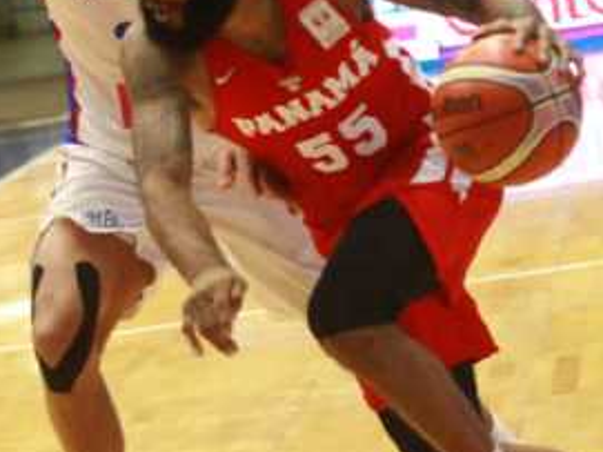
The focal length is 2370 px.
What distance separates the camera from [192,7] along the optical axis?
3.97m

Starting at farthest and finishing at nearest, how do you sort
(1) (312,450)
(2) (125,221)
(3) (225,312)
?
1. (1) (312,450)
2. (2) (125,221)
3. (3) (225,312)

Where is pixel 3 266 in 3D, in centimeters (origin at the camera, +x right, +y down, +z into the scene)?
(-130, 18, 1031)

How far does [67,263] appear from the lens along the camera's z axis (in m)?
4.52

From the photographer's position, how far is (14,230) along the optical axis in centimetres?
1151

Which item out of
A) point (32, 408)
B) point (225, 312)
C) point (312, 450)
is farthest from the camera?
point (32, 408)

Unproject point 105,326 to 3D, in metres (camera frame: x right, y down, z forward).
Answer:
(-0.37, 0.19, 4.53)

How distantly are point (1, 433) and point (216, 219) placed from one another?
230cm

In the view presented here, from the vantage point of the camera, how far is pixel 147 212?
4041 mm

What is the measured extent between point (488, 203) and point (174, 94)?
0.58 metres

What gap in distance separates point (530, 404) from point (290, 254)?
1.67 m

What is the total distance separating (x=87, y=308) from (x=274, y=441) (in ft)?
5.52

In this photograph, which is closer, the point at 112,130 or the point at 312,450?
the point at 112,130

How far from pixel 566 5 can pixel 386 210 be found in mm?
12834

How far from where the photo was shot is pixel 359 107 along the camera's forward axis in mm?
4105

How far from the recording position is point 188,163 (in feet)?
13.3

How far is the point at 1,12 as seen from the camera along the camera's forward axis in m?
27.9

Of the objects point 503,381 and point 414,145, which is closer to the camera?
point 414,145

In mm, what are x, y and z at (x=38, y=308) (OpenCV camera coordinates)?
(-496, 156, 4468)

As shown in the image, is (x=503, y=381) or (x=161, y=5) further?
(x=503, y=381)

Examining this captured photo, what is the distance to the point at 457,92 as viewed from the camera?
13.0ft

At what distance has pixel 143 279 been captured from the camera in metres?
4.67

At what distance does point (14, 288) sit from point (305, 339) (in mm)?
2385
